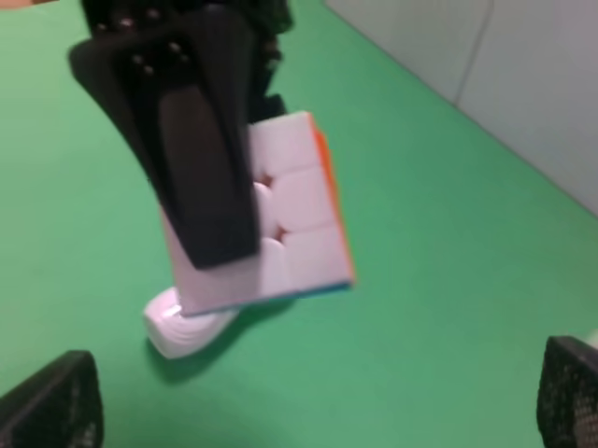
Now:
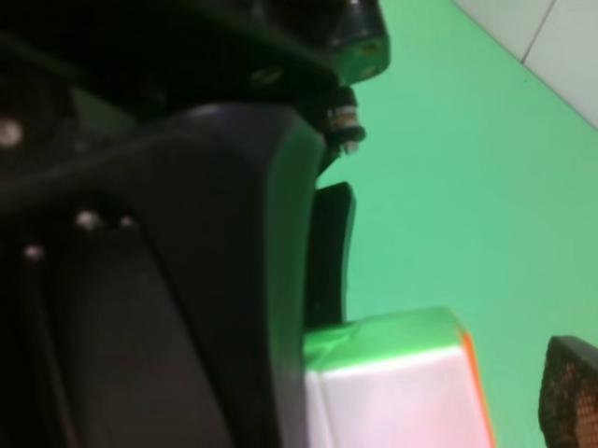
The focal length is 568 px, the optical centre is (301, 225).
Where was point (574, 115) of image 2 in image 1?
[501, 141]
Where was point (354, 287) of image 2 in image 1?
hidden
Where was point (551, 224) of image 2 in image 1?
[483, 223]
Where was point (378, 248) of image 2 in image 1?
hidden
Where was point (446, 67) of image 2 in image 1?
[395, 107]
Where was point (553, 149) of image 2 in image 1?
[484, 168]
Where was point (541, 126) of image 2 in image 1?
[474, 150]
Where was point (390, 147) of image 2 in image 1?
[351, 168]
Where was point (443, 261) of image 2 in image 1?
[396, 252]
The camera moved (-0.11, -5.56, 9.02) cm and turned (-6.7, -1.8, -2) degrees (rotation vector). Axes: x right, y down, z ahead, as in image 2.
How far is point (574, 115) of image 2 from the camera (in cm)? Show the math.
Same point in image 1: (501, 141)
Lens distortion: small
Corrected for the turn = (501, 141) rotated by (6.7, 1.8, 2) degrees = (531, 78)
Disparity in x = 531 - 574 = -43 px
Pixels from centre = 531 - 301 = 230 px
Depth = (focal length * move right - pixels from centre * move ahead) / disparity = (568 * (-0.11) - 230 * 9.02) / (-43) = (-62.48 - 2074.6) / (-43) = -2137.08 / (-43) = 49.7 cm
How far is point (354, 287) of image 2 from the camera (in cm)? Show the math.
Same point in image 1: hidden, so can't triangulate
Estimated depth ~ 37.8 cm
